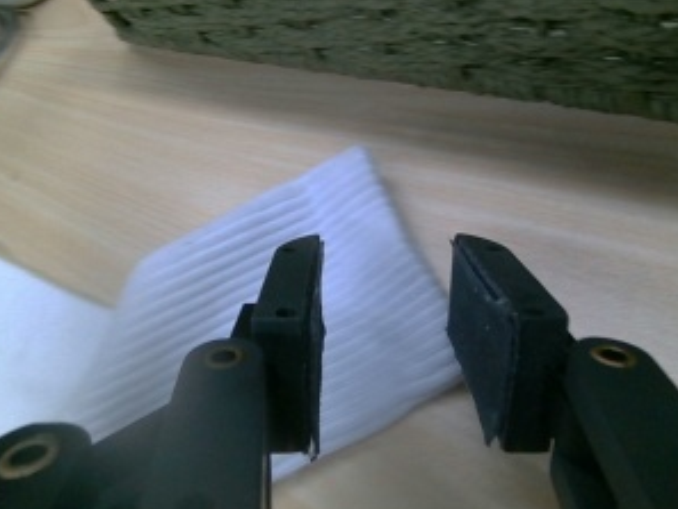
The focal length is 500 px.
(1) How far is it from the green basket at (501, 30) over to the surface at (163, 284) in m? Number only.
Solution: 0.121
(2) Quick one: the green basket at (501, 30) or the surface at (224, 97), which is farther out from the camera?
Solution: surface at (224, 97)
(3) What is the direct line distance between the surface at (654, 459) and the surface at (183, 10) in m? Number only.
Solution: 0.193
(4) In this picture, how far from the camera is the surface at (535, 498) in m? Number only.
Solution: 0.100
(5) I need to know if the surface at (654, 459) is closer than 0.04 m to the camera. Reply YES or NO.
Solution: NO
